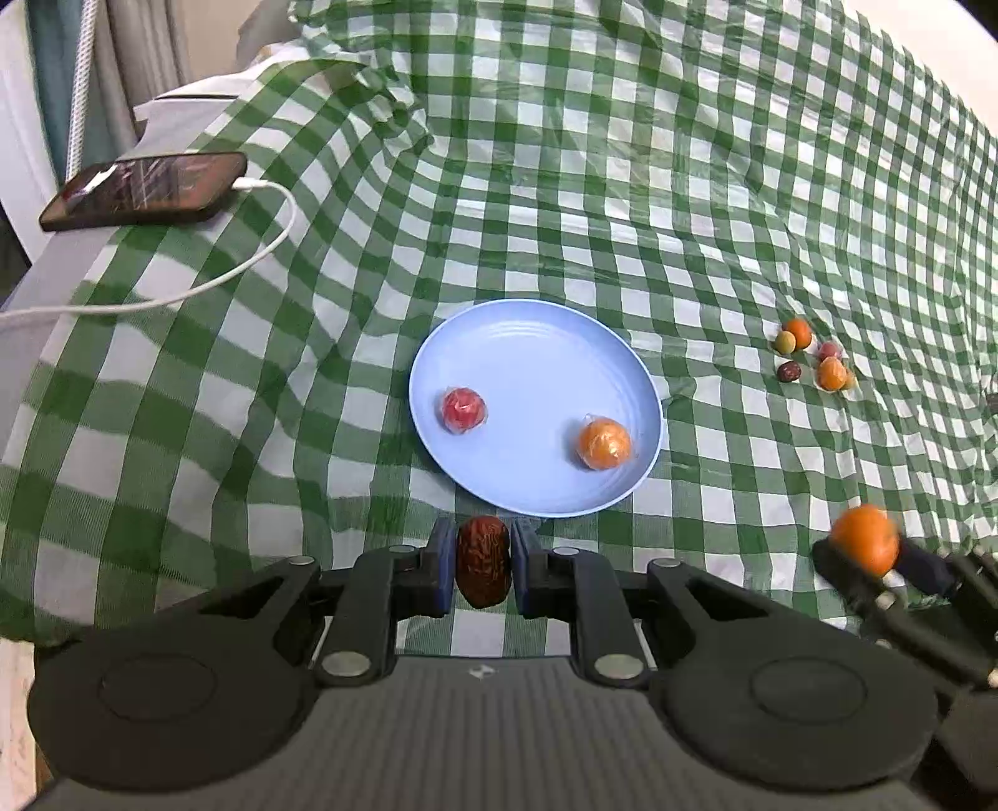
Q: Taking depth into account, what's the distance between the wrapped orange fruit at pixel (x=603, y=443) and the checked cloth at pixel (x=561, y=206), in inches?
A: around 13.3 inches
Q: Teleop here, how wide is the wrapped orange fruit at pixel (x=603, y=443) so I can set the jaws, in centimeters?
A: around 4.2 centimeters
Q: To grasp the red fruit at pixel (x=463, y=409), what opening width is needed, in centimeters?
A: around 3.4 centimeters
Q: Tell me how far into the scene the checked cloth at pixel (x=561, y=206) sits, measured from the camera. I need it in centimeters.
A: around 52.2 centimeters
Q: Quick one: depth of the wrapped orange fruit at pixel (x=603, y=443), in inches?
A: around 12.8 inches
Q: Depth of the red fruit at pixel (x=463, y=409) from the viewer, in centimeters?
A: around 32.6 centimeters
